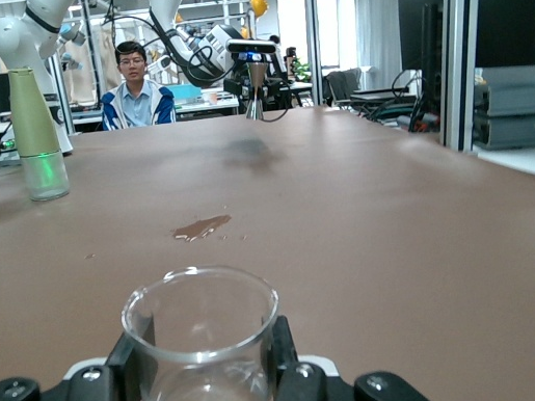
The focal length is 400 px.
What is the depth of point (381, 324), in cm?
28.7
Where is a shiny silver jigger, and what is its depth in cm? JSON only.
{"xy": [258, 69], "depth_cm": 80.6}
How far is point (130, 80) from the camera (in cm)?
240.1
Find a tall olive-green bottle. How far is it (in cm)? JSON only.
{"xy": [36, 139], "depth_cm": 70.1}
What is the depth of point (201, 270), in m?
0.158
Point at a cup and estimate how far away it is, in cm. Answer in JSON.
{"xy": [207, 375], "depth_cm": 12.2}
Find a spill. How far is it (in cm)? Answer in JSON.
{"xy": [203, 228], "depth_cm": 51.3}
